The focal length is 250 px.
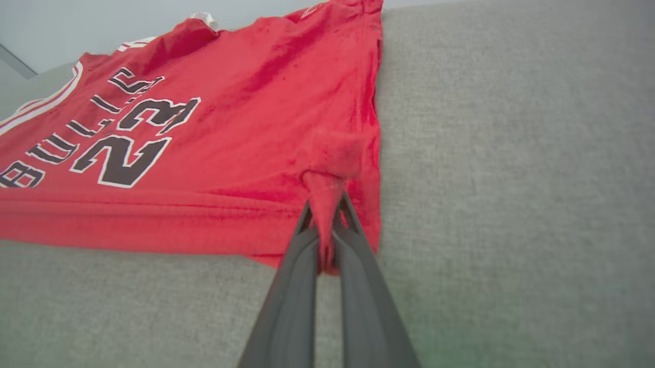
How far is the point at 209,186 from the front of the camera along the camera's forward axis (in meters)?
0.146

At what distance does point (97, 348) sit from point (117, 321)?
15mm

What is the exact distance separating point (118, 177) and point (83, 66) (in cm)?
26.2

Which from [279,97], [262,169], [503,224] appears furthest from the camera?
[279,97]

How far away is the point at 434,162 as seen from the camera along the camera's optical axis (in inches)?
5.42

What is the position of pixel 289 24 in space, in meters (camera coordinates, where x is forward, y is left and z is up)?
(0.243, 0.035, 0.153)

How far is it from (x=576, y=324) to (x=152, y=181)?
0.225 m

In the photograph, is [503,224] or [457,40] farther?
[457,40]

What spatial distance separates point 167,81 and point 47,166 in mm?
122

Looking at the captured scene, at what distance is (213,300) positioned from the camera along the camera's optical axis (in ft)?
0.392

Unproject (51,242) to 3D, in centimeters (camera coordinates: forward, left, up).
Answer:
(15.7, 18.3, -4.3)

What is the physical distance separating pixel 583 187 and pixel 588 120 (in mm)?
49

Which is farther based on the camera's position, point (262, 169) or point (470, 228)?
point (262, 169)

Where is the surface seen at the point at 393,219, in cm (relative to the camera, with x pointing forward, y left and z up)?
(12.4, -3.4, -2.0)

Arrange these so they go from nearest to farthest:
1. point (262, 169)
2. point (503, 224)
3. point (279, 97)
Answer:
point (503, 224) → point (262, 169) → point (279, 97)

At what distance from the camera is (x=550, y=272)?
10.1 centimetres

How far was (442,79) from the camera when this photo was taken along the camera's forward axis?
0.174m

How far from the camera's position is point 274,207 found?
0.132 meters

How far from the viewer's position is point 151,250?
140 mm

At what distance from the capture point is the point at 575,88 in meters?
0.150

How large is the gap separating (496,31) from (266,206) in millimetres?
228

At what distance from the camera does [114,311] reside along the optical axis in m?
0.126

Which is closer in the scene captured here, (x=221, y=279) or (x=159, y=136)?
(x=221, y=279)
